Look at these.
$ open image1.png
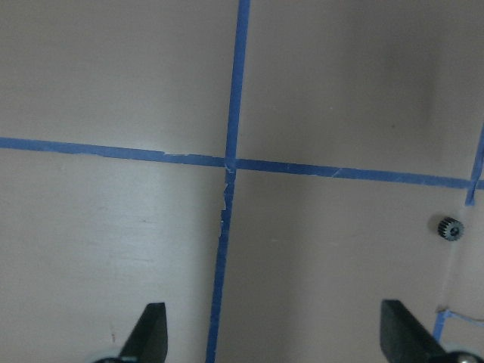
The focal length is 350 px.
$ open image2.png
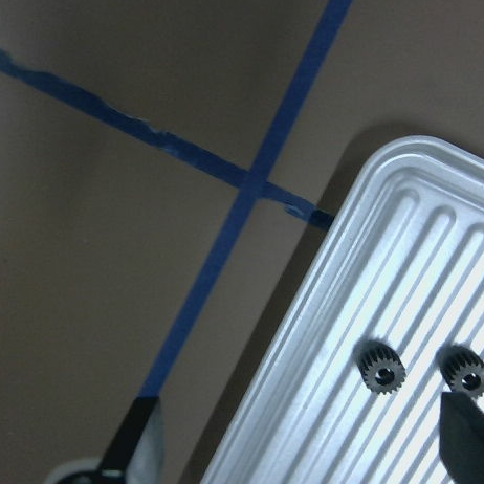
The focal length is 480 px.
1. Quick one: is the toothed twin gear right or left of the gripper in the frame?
right
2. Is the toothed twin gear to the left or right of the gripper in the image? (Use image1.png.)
right
